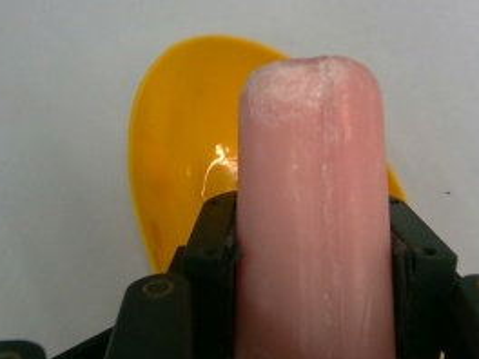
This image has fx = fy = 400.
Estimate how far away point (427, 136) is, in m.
0.18
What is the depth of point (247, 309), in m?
0.08
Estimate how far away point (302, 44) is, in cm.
18.5
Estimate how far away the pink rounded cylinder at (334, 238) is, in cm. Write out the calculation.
True size ≈ 2.9 cm
Edges: (240, 238), (389, 238)
Size in the image = 389 − 240 = 149 px
Depth = focal length × true size ÷ size in the image = 400 × 2.9 ÷ 149 = 7.8 cm
